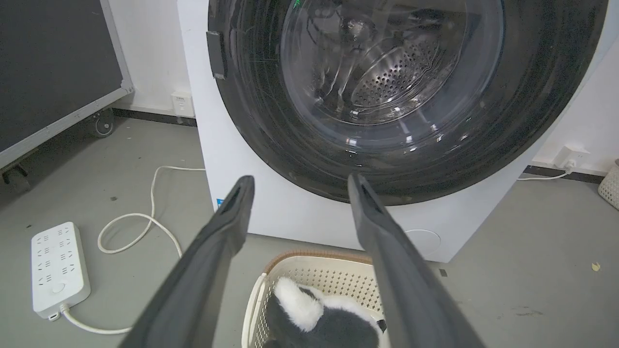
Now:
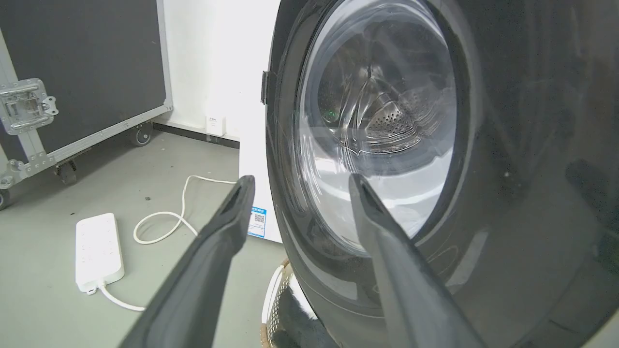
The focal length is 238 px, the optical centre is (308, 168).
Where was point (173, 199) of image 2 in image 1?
[142, 197]
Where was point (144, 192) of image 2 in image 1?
[109, 191]
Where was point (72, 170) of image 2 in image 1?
[22, 176]
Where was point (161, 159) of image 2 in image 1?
[127, 151]
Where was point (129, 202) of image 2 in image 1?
[92, 205]
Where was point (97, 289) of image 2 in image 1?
[60, 314]
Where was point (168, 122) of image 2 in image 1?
[131, 106]
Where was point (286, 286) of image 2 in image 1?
[272, 295]
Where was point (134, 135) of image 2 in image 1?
[92, 126]
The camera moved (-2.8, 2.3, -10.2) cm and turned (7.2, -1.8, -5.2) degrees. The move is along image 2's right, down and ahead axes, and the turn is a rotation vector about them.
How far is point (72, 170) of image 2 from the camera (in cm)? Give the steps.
In image 1: (22, 176)
Lens distortion: too large to triangulate
Estimated depth ≈ 79.9 cm
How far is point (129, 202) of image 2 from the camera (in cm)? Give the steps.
In image 1: (92, 205)
Lens distortion: too large to triangulate
Estimated depth ≈ 79.5 cm
